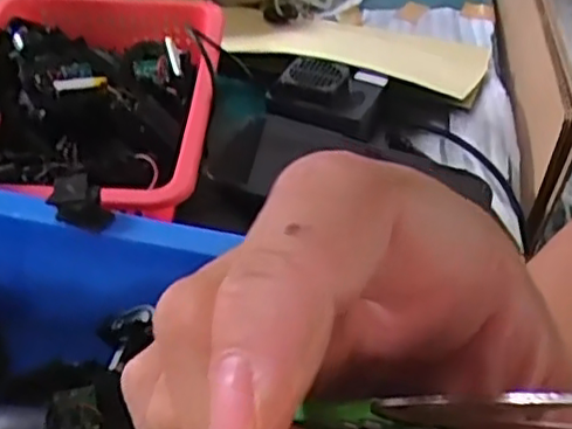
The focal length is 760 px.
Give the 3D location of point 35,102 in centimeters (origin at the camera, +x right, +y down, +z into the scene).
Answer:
(-15.6, -6.9, 49.9)

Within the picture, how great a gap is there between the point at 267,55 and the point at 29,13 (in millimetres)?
180

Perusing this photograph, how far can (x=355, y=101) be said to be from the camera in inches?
22.46

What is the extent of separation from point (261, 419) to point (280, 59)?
55.3 centimetres

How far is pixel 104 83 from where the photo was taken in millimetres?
502

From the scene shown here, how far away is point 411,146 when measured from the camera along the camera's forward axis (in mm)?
559

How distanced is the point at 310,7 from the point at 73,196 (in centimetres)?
44.0

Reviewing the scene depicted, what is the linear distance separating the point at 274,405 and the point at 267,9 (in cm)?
66.9

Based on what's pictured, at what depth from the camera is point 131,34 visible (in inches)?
24.50

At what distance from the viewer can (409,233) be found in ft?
0.355

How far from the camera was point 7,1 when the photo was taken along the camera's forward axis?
601 millimetres

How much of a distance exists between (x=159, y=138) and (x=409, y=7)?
1.128ft

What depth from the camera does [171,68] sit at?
547 mm

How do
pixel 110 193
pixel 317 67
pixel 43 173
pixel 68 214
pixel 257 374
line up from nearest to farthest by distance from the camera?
pixel 257 374
pixel 68 214
pixel 110 193
pixel 43 173
pixel 317 67

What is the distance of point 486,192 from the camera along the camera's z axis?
48.3 centimetres

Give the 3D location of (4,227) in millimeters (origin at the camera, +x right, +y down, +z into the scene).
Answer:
(-135, 7, 381)

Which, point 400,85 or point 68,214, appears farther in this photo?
point 400,85

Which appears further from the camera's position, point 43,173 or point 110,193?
point 43,173

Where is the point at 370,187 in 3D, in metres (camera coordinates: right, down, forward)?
(0.012, -0.004, 0.105)

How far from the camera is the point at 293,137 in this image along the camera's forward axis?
20.46 inches

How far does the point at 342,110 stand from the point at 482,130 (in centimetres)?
10.7

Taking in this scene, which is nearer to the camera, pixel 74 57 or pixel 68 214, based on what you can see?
pixel 68 214

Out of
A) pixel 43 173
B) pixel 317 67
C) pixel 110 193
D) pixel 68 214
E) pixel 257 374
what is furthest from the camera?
pixel 317 67
